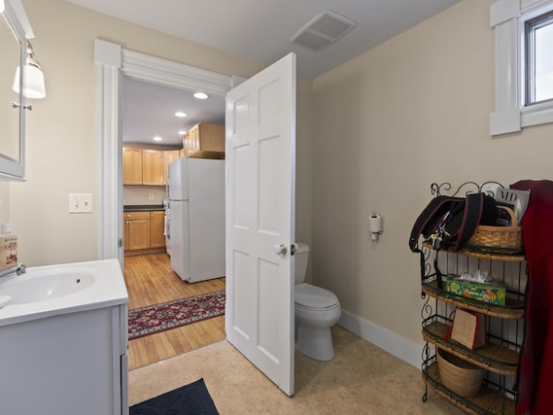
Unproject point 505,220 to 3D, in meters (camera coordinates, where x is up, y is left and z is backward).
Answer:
(-0.06, -1.09, -1.28)

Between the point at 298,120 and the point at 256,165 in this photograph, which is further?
the point at 298,120

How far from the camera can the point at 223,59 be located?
2231 mm

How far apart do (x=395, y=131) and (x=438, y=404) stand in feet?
5.80

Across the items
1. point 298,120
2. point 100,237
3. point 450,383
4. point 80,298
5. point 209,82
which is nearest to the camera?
point 80,298

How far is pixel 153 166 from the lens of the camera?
18.8 feet

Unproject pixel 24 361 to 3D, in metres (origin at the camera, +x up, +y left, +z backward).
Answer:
(-0.47, 0.76, -0.83)

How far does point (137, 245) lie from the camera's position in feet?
17.7

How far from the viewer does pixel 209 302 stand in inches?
123

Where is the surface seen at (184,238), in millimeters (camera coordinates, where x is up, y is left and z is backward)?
(-425, 1258, -3700)

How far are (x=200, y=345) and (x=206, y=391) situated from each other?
56 centimetres

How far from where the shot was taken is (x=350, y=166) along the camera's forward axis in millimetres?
2356

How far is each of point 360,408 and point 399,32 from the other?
2.47 m

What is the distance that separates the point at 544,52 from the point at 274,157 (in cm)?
153

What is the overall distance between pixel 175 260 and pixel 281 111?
3312 millimetres

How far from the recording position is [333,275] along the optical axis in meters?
2.54

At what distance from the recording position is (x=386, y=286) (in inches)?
82.5

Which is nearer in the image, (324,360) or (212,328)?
(324,360)

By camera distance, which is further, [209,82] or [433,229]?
[209,82]

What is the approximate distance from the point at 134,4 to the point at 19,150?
112 centimetres

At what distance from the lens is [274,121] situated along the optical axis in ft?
5.51

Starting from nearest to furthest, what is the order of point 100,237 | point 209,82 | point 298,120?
point 100,237 < point 209,82 < point 298,120

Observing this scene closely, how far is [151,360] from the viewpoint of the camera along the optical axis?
202 centimetres
